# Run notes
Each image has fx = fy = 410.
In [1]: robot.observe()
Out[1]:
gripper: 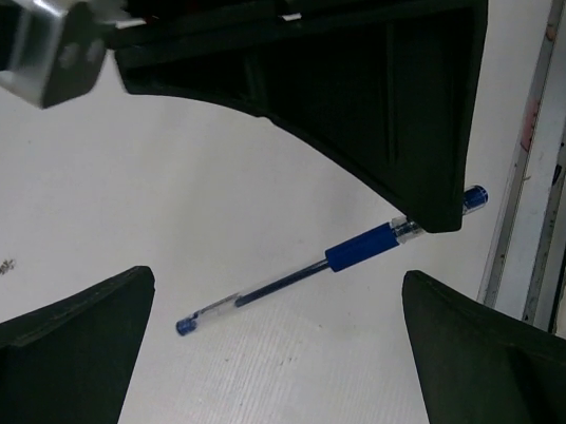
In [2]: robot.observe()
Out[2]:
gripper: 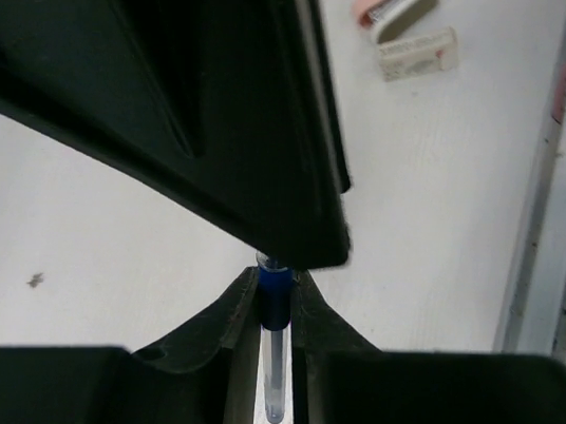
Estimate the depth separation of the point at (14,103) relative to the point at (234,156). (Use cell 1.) 4 in
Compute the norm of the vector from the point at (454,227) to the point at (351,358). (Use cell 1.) 8 in
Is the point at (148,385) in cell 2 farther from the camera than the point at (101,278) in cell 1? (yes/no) No
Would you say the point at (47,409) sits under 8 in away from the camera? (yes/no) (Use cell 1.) Yes
